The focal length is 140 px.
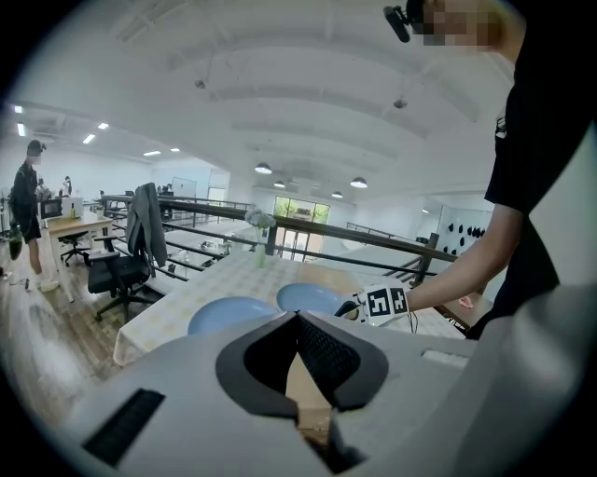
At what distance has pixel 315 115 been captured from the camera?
102.59 inches

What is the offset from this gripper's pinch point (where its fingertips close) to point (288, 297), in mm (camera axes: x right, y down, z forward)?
(-41, 168, 406)

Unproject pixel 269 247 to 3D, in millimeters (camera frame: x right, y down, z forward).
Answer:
(-215, 58, 1065)

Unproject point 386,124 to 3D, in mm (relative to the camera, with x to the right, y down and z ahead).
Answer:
(1970, -2556, 2295)

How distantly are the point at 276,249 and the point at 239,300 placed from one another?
66.7cm

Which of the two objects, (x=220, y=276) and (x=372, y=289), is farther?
(x=220, y=276)

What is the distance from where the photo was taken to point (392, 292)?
24.1cm

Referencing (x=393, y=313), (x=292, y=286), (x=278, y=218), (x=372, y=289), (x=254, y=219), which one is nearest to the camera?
(x=393, y=313)

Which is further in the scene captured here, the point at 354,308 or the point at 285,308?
the point at 285,308

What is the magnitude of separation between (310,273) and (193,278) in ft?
1.915

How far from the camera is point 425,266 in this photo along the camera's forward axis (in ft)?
3.525

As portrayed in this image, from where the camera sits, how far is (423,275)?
108.8 cm

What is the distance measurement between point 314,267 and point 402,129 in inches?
147.58

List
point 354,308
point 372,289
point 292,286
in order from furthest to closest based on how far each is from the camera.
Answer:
1. point 292,286
2. point 354,308
3. point 372,289

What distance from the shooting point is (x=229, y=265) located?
701 millimetres

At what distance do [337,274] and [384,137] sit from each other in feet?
12.462

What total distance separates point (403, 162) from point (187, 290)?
15.702 ft

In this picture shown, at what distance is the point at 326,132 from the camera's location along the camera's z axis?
10.130 feet

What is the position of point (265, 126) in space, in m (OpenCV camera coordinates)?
(-0.843, -3.015, 3.111)

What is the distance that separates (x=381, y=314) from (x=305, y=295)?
353 mm

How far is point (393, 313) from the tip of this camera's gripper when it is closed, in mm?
220

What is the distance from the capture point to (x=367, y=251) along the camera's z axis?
224.3 cm

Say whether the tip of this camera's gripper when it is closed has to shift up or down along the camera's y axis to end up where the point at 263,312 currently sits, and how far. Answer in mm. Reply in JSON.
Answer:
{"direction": "down", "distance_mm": 177}

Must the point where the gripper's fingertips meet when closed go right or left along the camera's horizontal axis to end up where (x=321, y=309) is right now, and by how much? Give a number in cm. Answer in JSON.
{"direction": "right", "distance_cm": 8.1}

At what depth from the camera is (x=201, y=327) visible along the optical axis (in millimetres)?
287

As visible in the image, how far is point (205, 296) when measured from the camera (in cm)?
42.5
